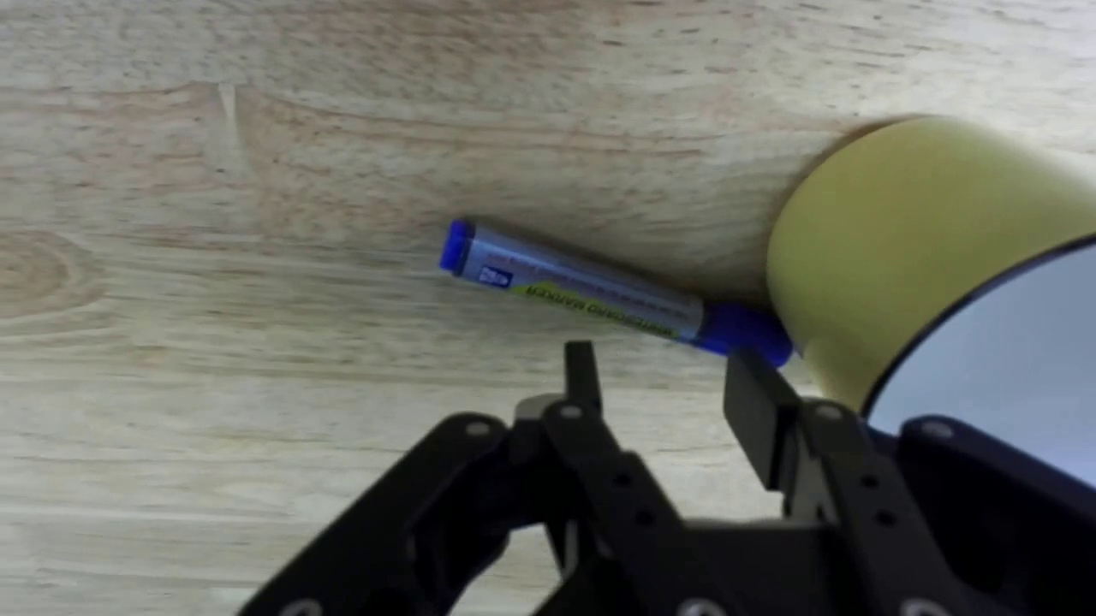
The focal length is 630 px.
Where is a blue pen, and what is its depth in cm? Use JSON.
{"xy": [489, 257], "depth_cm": 19.9}
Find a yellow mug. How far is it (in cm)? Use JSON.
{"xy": [934, 240], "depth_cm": 13.8}
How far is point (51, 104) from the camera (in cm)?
17.9
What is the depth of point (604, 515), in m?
0.089
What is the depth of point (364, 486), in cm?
27.9
